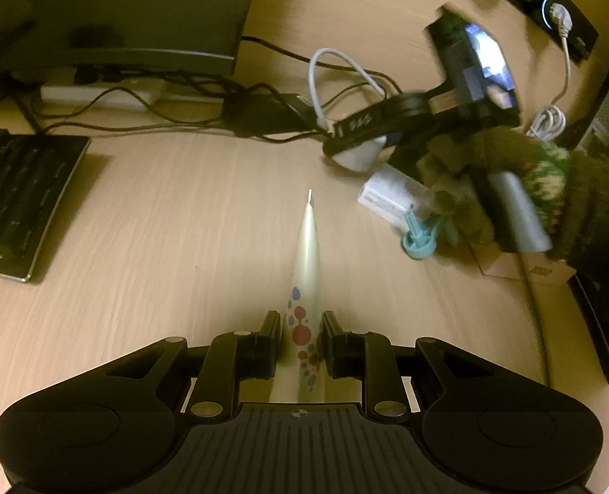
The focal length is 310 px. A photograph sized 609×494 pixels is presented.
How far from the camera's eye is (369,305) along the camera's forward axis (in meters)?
0.229

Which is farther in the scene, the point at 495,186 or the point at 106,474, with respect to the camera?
the point at 495,186

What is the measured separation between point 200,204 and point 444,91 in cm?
21.4

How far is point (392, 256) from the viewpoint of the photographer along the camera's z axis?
10.74 inches

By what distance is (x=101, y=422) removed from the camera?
0.158 ft

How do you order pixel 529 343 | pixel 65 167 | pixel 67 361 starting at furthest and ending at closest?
pixel 529 343, pixel 65 167, pixel 67 361

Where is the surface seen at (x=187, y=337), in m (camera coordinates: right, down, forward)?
(-0.071, 0.055, 0.172)

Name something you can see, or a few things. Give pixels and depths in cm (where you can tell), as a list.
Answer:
- wooden desk (172, 235): 21.8 cm
- white jar (358, 156): 27.7 cm
- white box (388, 196): 29.2 cm
- black keyboard (9, 198)
- pale tapered handle (306, 269): 12.9 cm
- white power strip (68, 95): 27.8 cm

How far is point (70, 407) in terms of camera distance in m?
0.049

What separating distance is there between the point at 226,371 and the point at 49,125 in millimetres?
385

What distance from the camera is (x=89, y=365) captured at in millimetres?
138

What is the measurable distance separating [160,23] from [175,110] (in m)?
0.151

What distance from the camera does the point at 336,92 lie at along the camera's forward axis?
0.396 metres

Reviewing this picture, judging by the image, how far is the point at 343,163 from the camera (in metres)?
0.292

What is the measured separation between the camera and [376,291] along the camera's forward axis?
0.240 metres

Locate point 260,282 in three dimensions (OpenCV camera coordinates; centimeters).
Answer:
(-3.1, 2.5, 21.5)

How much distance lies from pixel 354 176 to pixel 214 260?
19.9 cm
